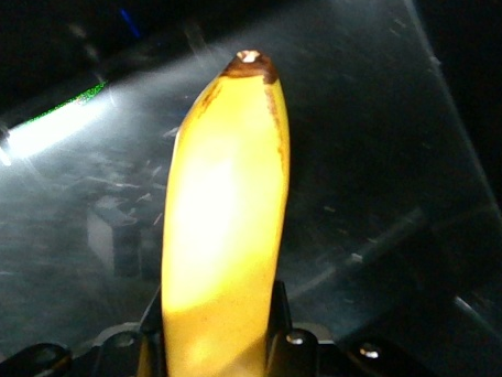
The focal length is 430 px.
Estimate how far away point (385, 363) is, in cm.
10.4
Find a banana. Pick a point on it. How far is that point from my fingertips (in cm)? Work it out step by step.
Where the fingertips would meet: pixel (222, 306), depth: about 16.4 cm
Banana: pixel (229, 170), depth: about 11.5 cm
Ahead = object depth - fingertip depth = 11.5 - 16.4 = -4.9 cm
Right of the fingertips: about 0.5 cm
Down from the fingertips: about -5.5 cm
Total distance = sqrt(ahead^2 + right^2 + down^2) = sqrt((-4.9)^2 + 0.5^2 + (-5.5)^2) = 7.4 cm
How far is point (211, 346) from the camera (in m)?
0.12
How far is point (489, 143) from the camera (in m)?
0.17
